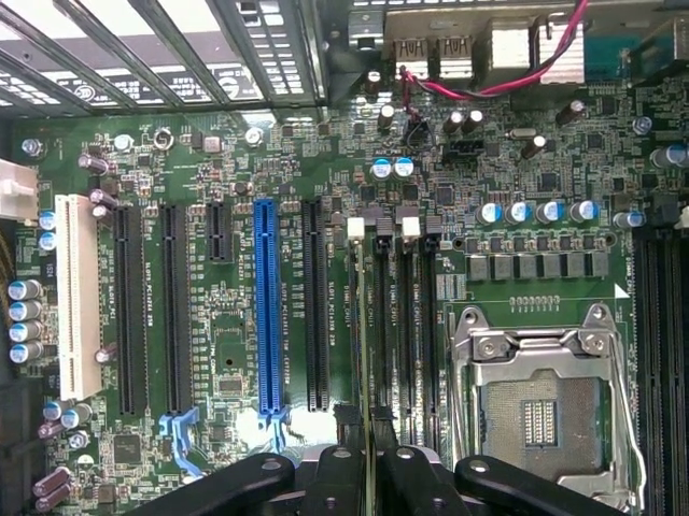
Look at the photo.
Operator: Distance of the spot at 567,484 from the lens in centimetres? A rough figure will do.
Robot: It's 18 cm away.
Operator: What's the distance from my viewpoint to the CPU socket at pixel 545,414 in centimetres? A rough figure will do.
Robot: It's 18 cm away.
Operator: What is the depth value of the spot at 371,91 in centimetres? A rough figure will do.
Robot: The depth is 18 cm.
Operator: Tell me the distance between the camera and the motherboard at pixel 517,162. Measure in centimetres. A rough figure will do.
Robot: 19 cm.
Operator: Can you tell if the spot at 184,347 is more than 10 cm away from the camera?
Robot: Yes.
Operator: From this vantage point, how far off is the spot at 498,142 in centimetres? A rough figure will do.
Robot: About 19 cm from the camera.
